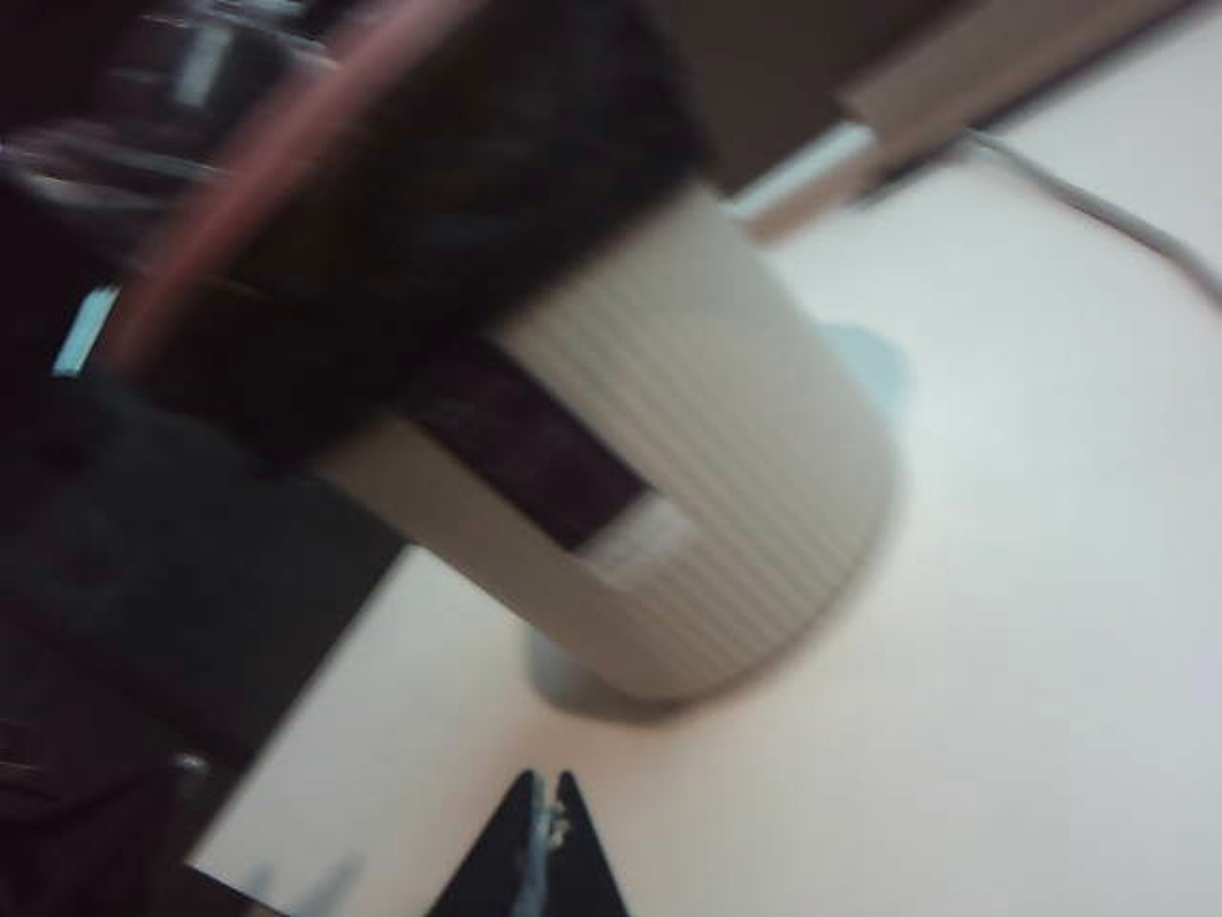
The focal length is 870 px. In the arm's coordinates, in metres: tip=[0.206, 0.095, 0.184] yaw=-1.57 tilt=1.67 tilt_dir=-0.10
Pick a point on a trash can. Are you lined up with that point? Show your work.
Trash can: at (724, 438)
Where the gripper would land if it went straight down: below the image
Offset right in the image ≈ -0.004 m
Offset up in the image ≈ 0.230 m
Image right, in the arm's axes = (cos(yaw), sin(yaw)) = (cos(-1.57), sin(-1.57)) = (0.001, -1.000)
Image up, in the arm's axes = (-sin(yaw), cos(yaw)) = (1.000, 0.001)
Move = offset right × image right + offset up × image up = -0.004 × (0.001, -1.000) + 0.230 × (1.000, 0.001) = (0.230, 0.004) m
New position = tip + move = (0.206, 0.095) + (0.230, 0.004) = (0.436, 0.099) m
Length of the move = √(0.230² + 0.004²) = 0.230 m
Lined up (within 0.02 m)? 0.230 ≥ 0.02, so no
